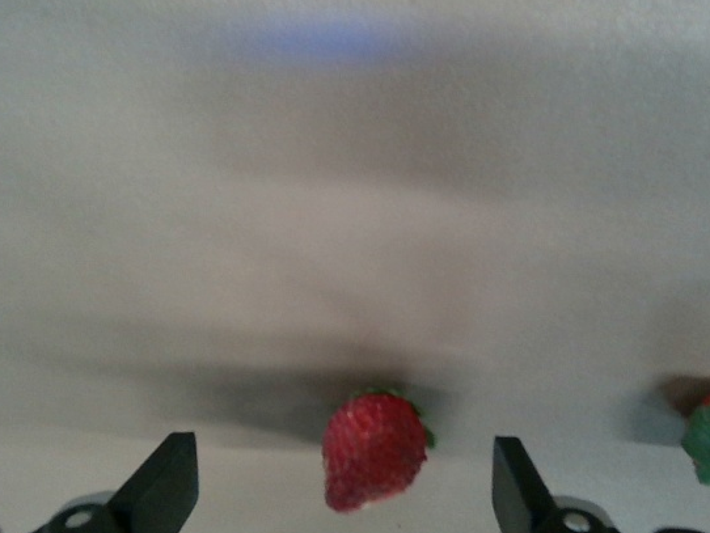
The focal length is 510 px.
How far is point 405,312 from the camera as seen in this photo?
0.146m

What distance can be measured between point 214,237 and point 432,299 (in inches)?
2.46

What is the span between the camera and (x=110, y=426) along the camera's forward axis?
168 mm

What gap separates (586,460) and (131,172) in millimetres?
169

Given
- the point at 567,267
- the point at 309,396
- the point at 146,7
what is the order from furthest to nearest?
the point at 309,396, the point at 567,267, the point at 146,7

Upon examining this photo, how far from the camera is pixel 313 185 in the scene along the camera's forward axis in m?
0.130

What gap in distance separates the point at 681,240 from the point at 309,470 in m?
0.137

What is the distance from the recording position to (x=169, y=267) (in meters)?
0.142

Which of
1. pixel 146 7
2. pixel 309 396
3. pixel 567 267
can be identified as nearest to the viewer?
pixel 146 7

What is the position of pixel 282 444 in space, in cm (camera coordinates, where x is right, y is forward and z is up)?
(-2.4, 17.0, -5.9)

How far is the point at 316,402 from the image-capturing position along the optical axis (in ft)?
0.532

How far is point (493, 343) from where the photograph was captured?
0.151m

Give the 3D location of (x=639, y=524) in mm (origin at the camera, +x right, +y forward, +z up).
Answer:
(108, 186, -98)

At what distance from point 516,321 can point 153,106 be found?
0.112 m

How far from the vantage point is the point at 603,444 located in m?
0.168

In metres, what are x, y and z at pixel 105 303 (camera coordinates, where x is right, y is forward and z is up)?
(-0.071, 0.147, -0.010)

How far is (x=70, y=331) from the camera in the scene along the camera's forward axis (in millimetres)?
152

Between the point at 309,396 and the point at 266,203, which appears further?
the point at 309,396

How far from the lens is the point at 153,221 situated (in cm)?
13.5

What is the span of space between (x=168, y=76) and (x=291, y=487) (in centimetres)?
13.7

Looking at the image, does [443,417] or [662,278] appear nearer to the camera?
[662,278]

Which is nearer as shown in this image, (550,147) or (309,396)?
(550,147)
